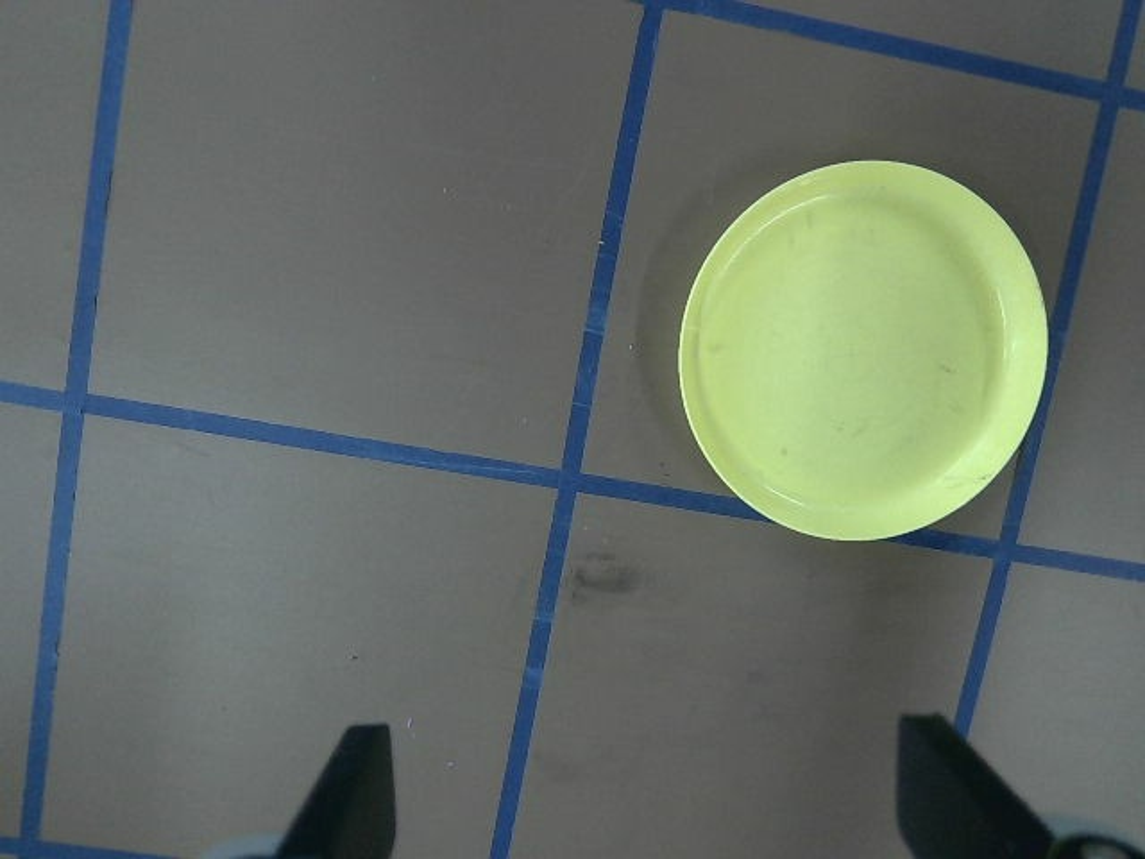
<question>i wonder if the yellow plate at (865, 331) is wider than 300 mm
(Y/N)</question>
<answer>N</answer>
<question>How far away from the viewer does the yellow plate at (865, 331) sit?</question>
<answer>41.8 cm</answer>
